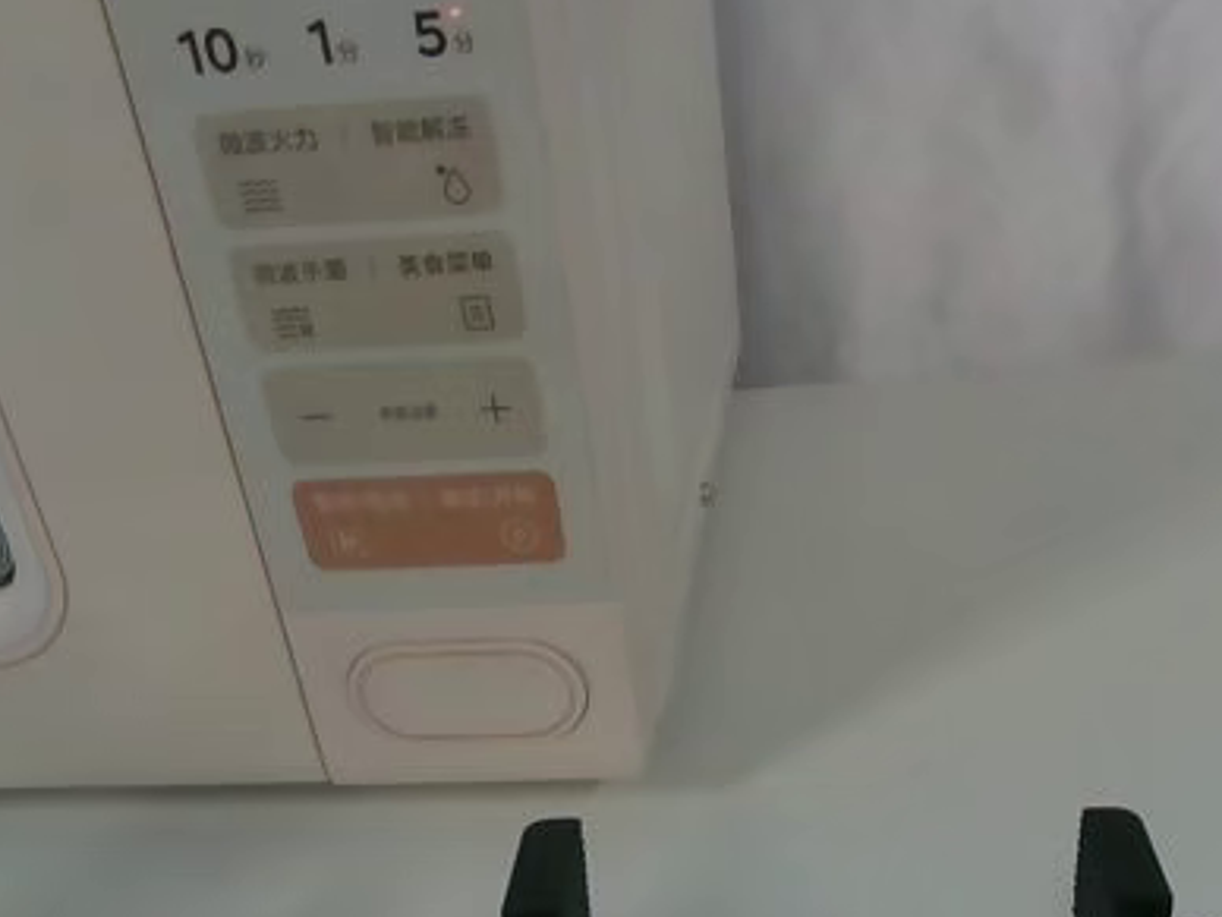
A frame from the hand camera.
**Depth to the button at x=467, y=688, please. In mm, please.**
290 millimeters

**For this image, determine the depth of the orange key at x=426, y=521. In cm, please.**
27.0 centimeters

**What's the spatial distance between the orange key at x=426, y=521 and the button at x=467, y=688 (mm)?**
45 millimeters

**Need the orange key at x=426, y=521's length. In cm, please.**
5.7 centimeters

